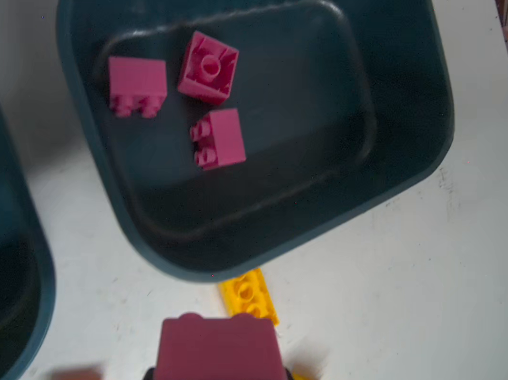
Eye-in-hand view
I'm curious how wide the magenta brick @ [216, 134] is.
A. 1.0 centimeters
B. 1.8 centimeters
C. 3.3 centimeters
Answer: C
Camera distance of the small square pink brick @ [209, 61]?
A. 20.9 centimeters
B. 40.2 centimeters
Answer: A
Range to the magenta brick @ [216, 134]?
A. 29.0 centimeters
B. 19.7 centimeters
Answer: B
